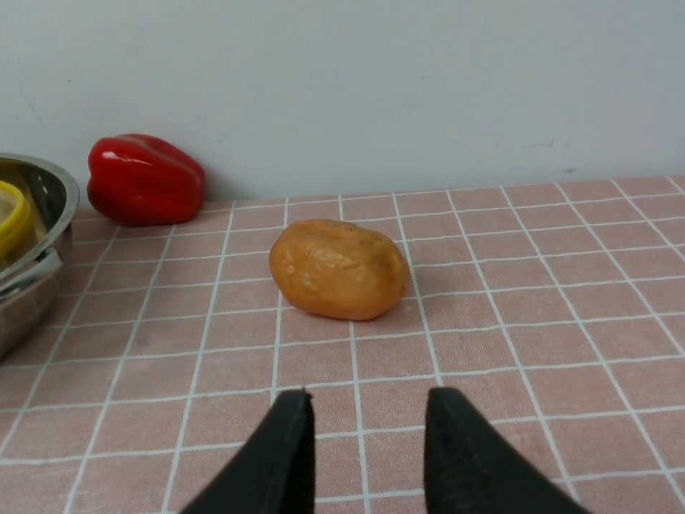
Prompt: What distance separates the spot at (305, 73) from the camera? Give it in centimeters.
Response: Its depth is about 50.5 cm.

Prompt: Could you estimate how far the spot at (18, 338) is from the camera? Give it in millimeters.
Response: 384 mm or so.

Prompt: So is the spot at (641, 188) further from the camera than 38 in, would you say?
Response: No.

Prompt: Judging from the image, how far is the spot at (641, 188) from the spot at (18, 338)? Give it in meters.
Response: Estimated: 0.468 m.

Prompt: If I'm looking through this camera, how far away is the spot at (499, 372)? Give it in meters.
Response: About 0.357 m.

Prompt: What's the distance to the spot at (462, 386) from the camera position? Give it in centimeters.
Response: Somewhere near 34.9 cm.

